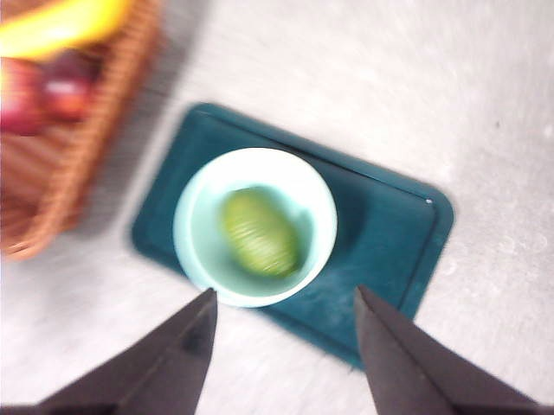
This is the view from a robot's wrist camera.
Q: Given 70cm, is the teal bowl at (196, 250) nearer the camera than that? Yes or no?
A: yes
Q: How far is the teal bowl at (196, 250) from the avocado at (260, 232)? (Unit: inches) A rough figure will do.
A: The distance is about 2in.
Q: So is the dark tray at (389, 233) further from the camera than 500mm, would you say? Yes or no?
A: no
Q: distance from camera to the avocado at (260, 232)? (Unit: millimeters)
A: Approximately 298mm.
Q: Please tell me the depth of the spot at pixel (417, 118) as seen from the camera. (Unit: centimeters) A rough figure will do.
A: Maybe 34cm.
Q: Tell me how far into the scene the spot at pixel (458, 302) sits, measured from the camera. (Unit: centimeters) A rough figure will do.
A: Close to 31cm.
